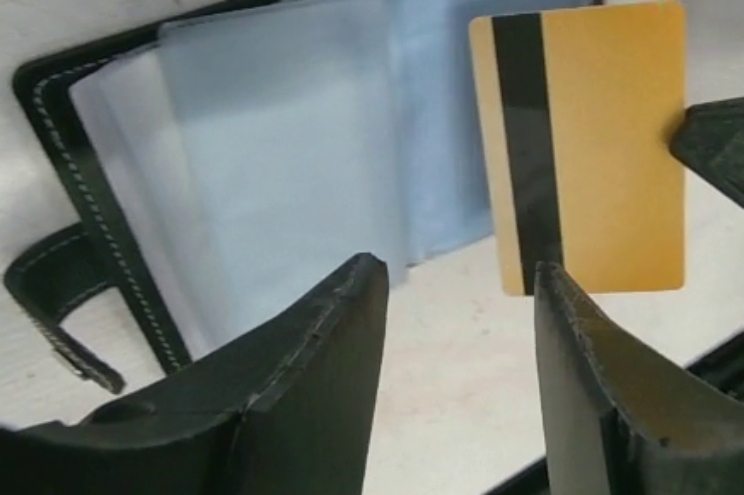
In a left-right mirrored copy of this photo, which side shows the gold credit card at (579, 69), right or left? Answer in JSON. -> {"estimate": "left"}
Of two statements, 'the gold credit card at (579, 69) is left of the centre' and 'the gold credit card at (579, 69) is right of the centre', which is false, the first or the second? Answer in JSON. -> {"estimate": "the first"}
